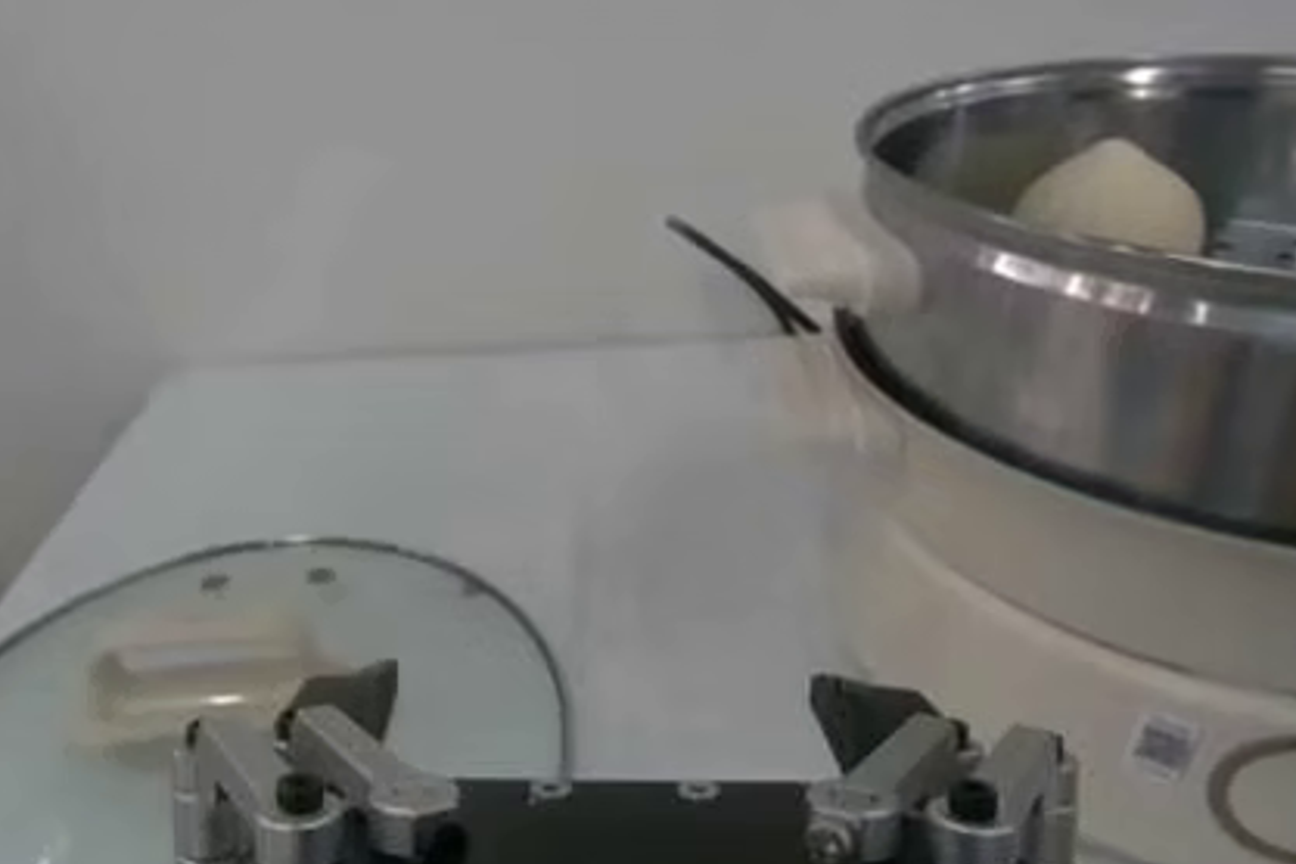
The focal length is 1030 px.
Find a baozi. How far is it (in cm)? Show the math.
Location: (1129, 194)
Edges: (1035, 177), (1200, 204)
Size in the image = √((1200 − 1035)² + (204 − 177)²) = 167 px
Physical size ≈ 6.4 cm
Depth = focal length × physical size / size in the image = 1030 × 6.4 / 167 = 39.5 cm
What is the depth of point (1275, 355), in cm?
23.6
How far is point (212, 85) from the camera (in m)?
0.65
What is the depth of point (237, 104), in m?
0.66
